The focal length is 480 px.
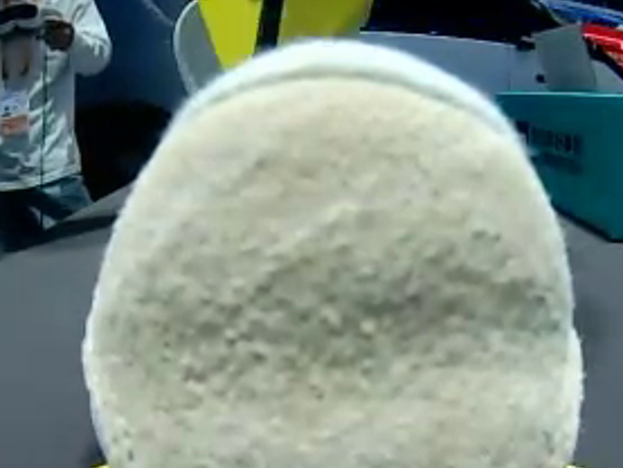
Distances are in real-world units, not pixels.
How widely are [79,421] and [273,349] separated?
0.571ft

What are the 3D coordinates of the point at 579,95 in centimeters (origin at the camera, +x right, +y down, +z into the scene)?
(28.3, -15.6, 44.1)

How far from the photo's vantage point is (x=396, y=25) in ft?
8.29

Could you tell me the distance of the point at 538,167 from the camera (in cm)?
56.2

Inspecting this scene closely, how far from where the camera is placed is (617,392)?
0.574 ft

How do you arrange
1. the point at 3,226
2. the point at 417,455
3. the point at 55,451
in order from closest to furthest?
the point at 417,455, the point at 55,451, the point at 3,226

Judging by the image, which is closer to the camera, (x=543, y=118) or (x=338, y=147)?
(x=338, y=147)

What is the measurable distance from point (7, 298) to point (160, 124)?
2.40 meters

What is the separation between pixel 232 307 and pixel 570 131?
0.53 m

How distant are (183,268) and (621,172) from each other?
0.45 metres

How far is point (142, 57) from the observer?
2501mm

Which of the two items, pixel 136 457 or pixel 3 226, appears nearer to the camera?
pixel 136 457

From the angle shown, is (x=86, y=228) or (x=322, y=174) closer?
(x=322, y=174)

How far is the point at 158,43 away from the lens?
98.19 inches

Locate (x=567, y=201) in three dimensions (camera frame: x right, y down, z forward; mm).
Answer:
(288, -43, 485)

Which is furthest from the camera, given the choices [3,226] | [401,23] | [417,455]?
[401,23]

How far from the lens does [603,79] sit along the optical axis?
97.39 inches

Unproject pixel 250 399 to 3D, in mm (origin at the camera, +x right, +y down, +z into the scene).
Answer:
(-7, 18, 50)

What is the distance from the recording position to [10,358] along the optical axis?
228mm

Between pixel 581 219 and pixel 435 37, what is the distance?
7.624ft

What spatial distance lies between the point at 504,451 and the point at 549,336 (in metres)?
0.01

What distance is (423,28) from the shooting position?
8.287ft

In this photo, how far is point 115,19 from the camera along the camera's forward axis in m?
2.49
